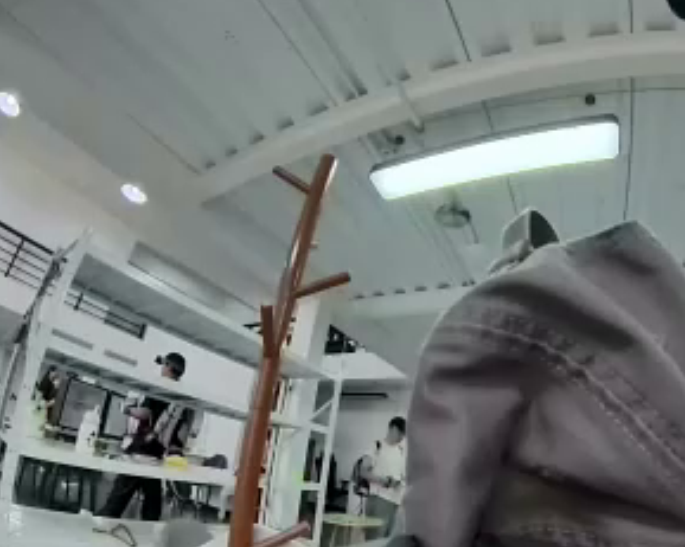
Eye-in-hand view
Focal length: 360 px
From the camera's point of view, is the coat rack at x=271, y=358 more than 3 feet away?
no
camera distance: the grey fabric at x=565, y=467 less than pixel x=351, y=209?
yes
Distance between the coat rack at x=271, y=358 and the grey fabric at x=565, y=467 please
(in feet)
1.6
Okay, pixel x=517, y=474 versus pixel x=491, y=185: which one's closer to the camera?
pixel x=517, y=474
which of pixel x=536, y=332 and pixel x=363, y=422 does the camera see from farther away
pixel x=363, y=422
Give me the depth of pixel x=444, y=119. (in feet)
6.2
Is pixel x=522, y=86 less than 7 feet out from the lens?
yes
